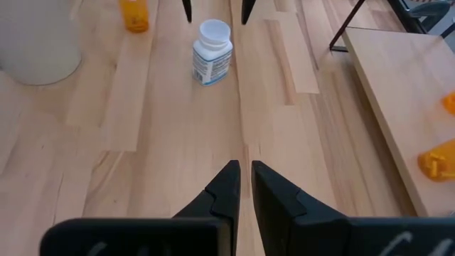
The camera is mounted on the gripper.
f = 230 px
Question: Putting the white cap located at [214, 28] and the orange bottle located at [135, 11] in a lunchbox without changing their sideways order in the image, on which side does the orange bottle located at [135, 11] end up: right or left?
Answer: Left.

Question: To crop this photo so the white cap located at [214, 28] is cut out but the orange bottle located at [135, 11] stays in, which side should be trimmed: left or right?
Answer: Right.

